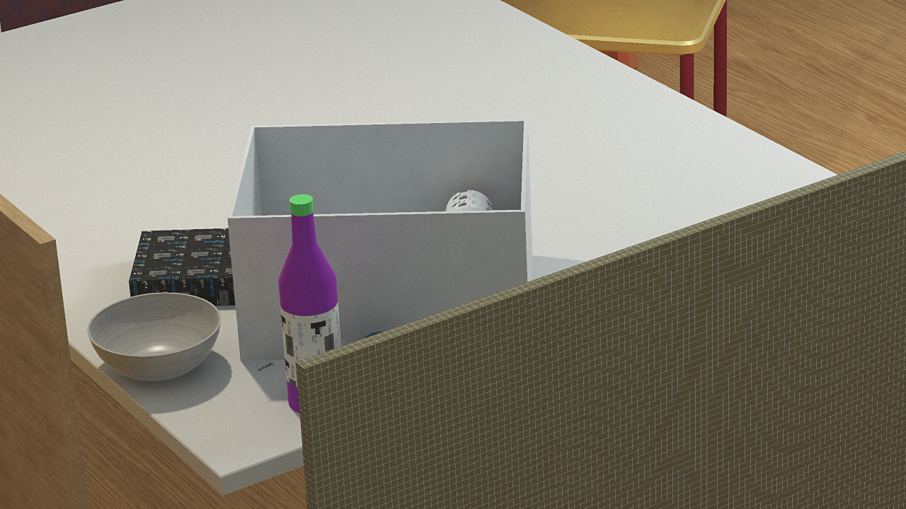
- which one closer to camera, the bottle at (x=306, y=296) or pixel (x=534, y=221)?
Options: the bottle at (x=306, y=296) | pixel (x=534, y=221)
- the bottle at (x=306, y=296)
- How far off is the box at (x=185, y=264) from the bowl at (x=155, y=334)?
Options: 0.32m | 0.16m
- 0.16m
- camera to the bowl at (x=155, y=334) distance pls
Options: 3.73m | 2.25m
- 3.73m
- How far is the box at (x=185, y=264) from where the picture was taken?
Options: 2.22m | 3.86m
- 3.86m
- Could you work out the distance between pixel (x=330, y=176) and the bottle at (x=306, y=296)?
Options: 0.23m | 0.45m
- 0.45m
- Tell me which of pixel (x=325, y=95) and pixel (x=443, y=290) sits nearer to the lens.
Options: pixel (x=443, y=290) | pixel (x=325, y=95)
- pixel (x=443, y=290)
